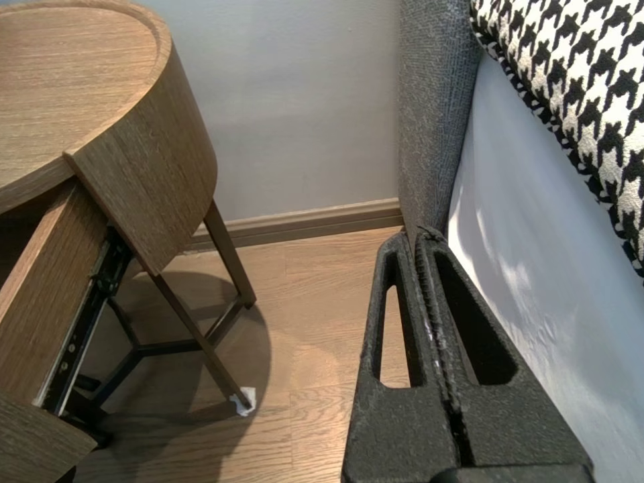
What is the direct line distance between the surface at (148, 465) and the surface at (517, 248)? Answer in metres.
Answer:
0.735 m
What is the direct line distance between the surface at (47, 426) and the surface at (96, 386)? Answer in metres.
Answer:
0.603 m
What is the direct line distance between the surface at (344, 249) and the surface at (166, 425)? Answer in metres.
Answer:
0.534 m
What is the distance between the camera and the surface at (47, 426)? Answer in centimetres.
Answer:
28.6 cm
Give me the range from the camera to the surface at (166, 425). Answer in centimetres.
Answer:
81.1 cm
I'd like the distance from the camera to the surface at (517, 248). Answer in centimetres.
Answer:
34.5 cm
